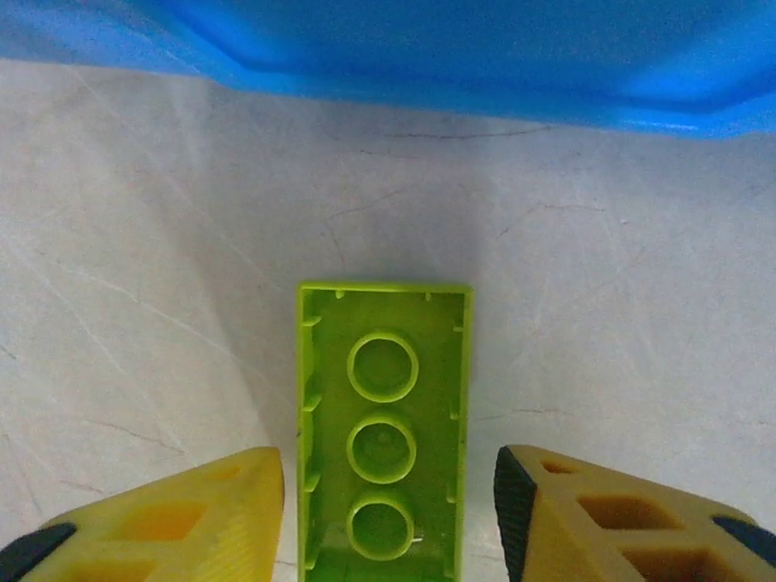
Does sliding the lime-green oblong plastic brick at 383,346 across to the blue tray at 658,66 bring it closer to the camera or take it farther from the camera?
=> closer
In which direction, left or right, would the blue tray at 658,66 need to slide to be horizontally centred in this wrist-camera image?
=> left
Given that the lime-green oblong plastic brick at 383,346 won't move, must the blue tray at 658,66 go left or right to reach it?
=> left
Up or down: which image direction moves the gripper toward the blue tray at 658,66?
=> up
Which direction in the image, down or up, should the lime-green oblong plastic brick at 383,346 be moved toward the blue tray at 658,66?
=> up
